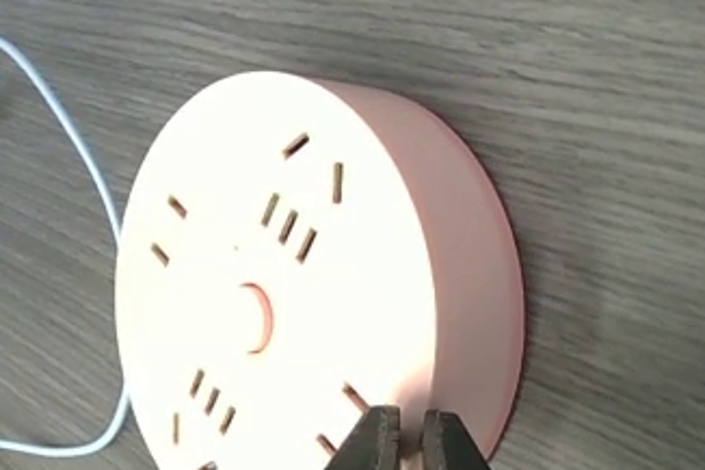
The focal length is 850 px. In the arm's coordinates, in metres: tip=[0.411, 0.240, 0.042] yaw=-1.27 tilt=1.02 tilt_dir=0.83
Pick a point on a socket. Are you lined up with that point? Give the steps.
Socket: pixel (318, 269)
Spot straight below the gripper: (506, 412)
Gap right in the image ≈ -0.020 m
Gap up in the image ≈ 0.029 m
Image right, in the arm's axes = (cos(yaw), sin(yaw)) = (cos(-1.27), sin(-1.27)) = (0.296, -0.955)
Image up, in the arm's axes = (-sin(yaw), cos(yaw)) = (0.955, 0.296)
Move = gap right × image right + gap up × image up = -0.020 × (0.296, -0.955) + 0.029 × (0.955, 0.296) = (0.022, 0.028) m
New position = tip + move = (0.411, 0.240) + (0.022, 0.028) = (0.433, 0.268) m
Length of the move = √(0.022² + 0.028²) = 0.036 m
Lined up (within 0.02 m)? 0.036 ≥ 0.02, so no
